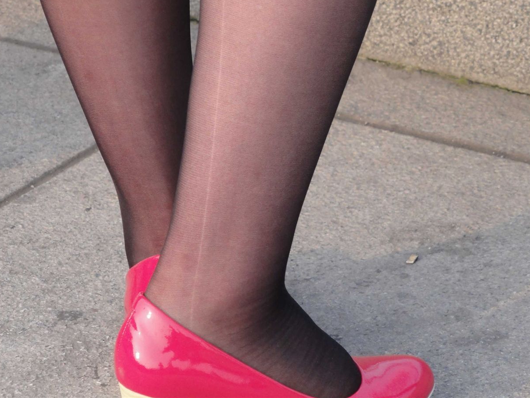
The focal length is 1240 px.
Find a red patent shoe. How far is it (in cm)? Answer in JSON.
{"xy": [138, 280], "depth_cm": 92.3}
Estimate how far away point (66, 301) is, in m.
1.035
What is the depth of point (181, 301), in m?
0.845
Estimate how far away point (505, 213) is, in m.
1.181
